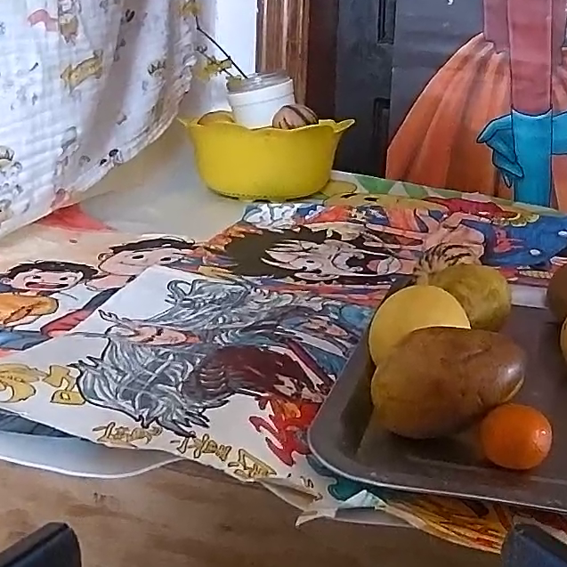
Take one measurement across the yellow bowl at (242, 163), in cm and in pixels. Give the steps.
True span ≈ 16.7 cm
Edge pixels: (196, 159), (333, 159)
Apparent span = 333 - 196 = 137 px
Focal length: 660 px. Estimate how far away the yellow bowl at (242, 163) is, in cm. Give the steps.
Distance = focal length × true span / apparent span = 660 × 16.7 / 137 = 80.5 cm
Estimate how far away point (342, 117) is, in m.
1.111
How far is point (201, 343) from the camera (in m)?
0.395
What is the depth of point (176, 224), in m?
0.678
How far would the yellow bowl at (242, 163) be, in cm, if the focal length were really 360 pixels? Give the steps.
Distance = focal length × true span / apparent span = 360 × 16.7 / 137 = 43.9 cm
